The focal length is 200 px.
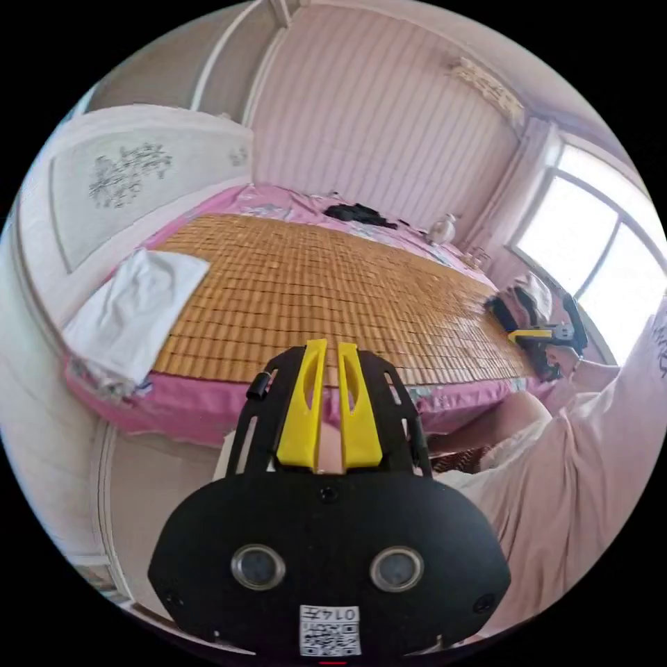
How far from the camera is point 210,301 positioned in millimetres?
429

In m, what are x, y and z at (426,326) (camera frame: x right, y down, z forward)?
(0.307, -0.045, 0.615)

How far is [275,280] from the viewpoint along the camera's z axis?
0.545 metres

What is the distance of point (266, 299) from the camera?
0.483 metres

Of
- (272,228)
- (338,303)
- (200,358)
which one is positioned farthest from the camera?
(272,228)

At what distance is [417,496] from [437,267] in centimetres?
135.2

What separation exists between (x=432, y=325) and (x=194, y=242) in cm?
95.3

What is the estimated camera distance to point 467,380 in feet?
1.653

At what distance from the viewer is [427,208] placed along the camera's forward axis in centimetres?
184.5

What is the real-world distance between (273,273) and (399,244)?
3.154 ft

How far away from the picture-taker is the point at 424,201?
1779mm

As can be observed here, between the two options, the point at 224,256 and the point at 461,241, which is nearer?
the point at 224,256

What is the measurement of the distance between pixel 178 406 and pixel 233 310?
24.8 cm

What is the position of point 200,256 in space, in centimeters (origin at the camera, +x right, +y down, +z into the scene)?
(-46.3, -29.0, 54.5)

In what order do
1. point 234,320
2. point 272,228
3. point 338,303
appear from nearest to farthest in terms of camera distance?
1. point 234,320
2. point 338,303
3. point 272,228

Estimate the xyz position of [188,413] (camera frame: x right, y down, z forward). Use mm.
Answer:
(-301, 151, 320)

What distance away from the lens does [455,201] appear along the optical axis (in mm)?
1733

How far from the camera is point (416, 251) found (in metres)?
1.209

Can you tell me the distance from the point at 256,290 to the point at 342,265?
14.21 inches

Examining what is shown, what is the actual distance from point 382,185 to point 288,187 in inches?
39.45

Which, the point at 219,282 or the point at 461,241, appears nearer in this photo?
the point at 219,282

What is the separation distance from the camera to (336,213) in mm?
1185

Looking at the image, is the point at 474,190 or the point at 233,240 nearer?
the point at 233,240
